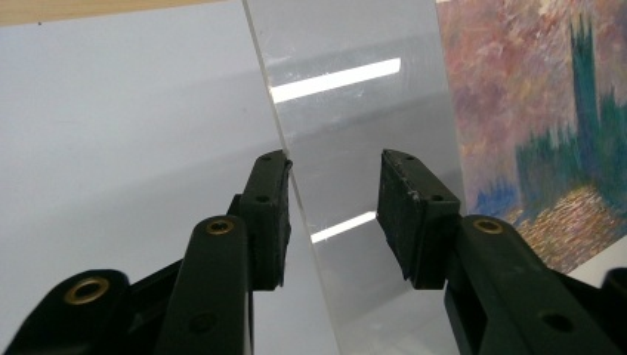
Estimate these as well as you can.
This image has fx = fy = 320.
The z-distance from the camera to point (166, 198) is 21.7 cm.
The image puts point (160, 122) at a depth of 23.4 cm.
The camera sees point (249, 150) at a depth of 24.3 cm.
